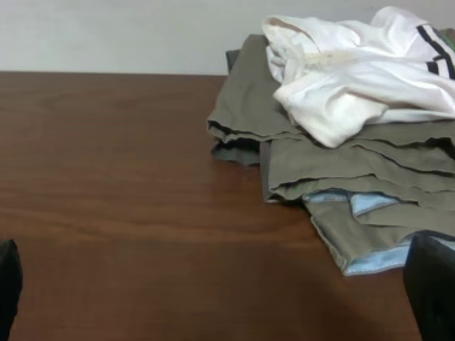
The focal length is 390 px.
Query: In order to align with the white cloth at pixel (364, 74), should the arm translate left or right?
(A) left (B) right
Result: (B) right
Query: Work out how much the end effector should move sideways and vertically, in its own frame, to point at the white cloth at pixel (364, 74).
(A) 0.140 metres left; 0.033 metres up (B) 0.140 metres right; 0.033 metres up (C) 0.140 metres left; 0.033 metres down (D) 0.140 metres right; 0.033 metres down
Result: (D) 0.140 metres right; 0.033 metres down
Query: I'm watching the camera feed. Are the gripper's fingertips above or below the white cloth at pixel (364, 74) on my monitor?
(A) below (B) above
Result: (A) below
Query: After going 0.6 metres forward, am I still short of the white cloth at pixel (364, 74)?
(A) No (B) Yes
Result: (A) No
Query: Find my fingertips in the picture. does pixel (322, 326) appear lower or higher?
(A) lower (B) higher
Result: (A) lower
